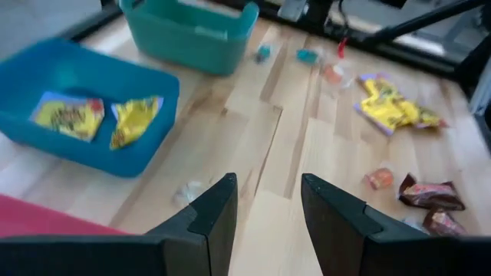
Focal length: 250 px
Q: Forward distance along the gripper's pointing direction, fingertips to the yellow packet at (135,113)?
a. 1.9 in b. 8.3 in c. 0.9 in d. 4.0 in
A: b
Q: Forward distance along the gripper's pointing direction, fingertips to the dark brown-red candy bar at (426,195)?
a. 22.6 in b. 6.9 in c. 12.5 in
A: b
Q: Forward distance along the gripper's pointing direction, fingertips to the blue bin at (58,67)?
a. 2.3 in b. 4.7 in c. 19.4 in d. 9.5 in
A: d
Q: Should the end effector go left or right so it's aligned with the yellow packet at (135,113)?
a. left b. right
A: a
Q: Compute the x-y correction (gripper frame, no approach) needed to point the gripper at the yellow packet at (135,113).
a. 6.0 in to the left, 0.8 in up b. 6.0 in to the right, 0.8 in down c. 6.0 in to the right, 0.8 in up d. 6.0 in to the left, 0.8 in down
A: d
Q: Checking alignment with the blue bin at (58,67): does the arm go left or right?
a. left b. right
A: a
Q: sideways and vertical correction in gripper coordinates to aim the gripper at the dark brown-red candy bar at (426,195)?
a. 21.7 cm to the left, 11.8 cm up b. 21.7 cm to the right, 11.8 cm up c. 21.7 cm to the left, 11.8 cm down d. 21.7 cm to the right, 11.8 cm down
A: d
